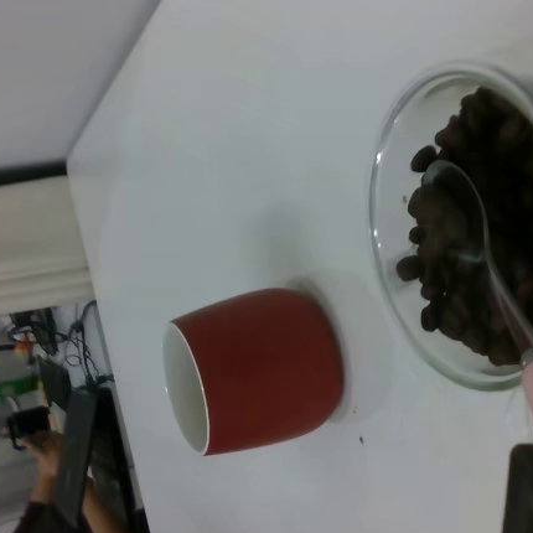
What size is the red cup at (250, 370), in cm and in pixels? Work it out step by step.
True span ≈ 10.8 cm
Opposite edges: (169, 393), (337, 347)
Span in the image = √((337 - 169)² + (393 - 347)²) = 174 px
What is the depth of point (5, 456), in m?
3.09
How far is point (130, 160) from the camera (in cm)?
74.2
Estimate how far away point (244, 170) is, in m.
0.51
